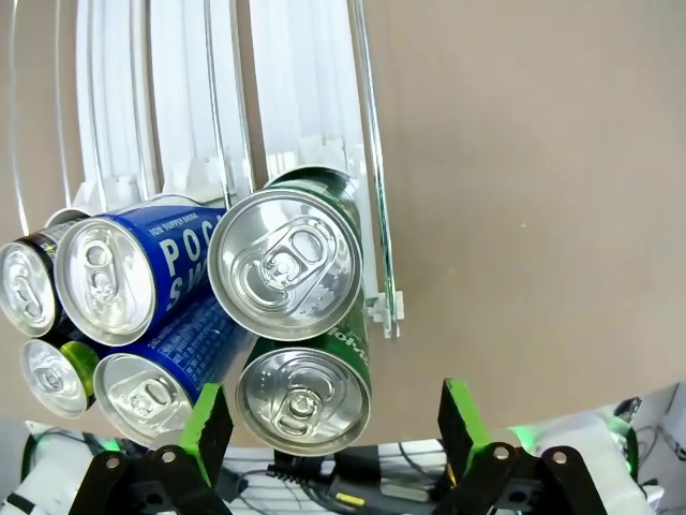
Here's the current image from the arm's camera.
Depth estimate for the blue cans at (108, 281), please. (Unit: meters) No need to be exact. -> 0.13 meters
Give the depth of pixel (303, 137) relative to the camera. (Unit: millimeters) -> 241 millimeters
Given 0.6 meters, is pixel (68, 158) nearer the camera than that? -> Yes
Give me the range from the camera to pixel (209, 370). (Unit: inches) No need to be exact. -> 6 inches
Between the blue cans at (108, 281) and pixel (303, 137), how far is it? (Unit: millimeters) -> 156 millimeters
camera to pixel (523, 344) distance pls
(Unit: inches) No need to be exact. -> 11 inches
